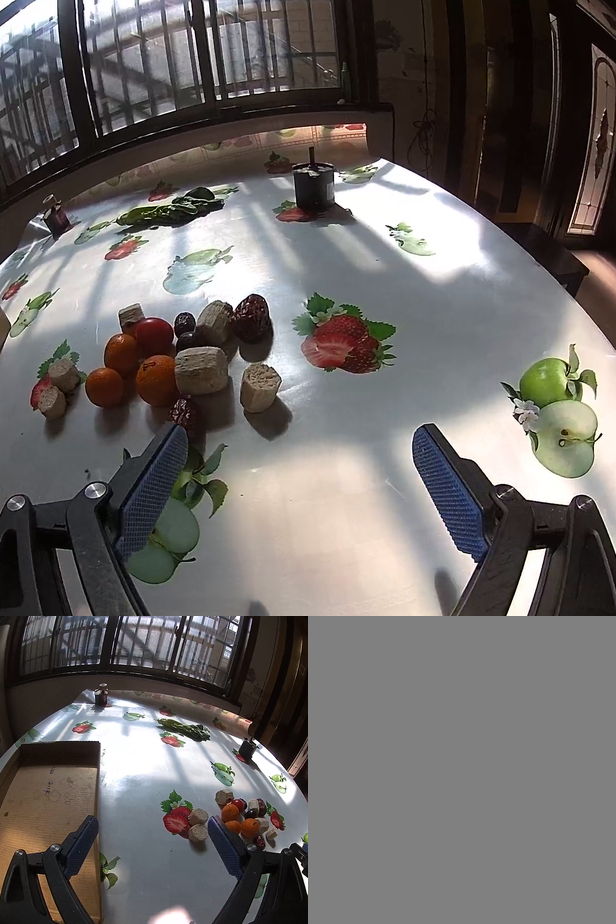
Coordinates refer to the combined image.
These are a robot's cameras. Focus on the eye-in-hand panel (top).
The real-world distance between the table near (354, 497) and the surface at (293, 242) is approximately 28.1 cm.
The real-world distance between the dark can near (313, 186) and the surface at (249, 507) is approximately 38.9 cm.
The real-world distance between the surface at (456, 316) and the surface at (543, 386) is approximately 9.6 cm.
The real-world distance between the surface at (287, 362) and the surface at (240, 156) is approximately 56.5 cm.
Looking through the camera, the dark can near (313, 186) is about 41.3 cm away.
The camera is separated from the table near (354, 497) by 14.2 cm.
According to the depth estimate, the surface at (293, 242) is 35.9 cm from the camera.
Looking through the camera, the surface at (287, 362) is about 22.0 cm away.
